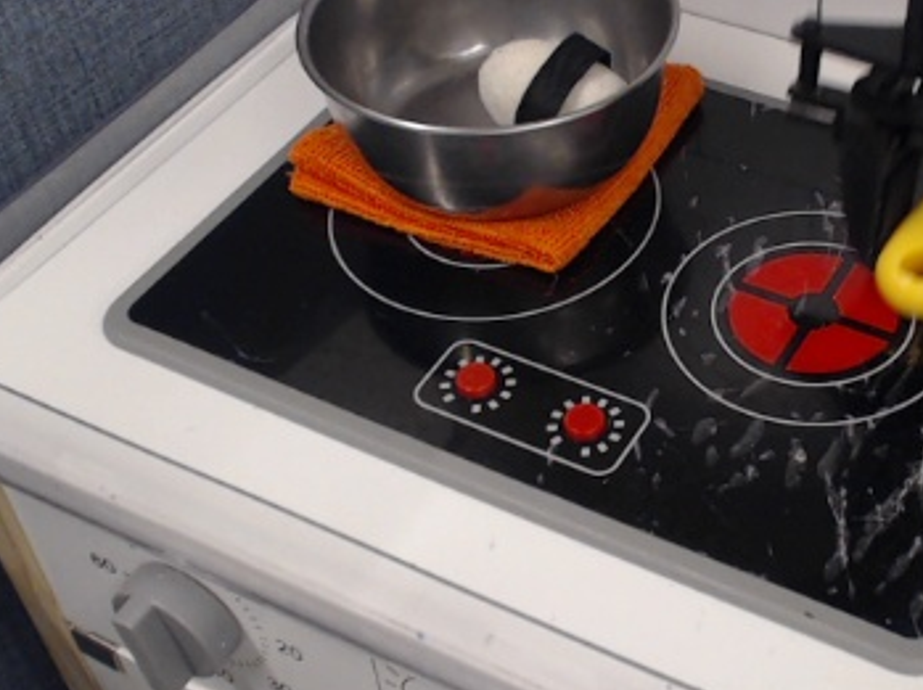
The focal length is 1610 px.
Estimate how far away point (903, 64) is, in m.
0.445
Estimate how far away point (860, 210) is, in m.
0.472
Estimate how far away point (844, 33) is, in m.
0.461
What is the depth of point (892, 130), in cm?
45.8
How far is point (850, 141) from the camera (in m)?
0.462
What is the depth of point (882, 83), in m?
0.459
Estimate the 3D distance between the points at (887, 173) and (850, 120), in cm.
2.1
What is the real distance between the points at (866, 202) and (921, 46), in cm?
5.2
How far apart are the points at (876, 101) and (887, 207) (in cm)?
3.6
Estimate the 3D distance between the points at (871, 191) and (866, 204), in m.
0.005
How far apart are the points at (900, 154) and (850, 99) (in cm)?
2.7
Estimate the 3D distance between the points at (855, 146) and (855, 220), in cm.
2.5
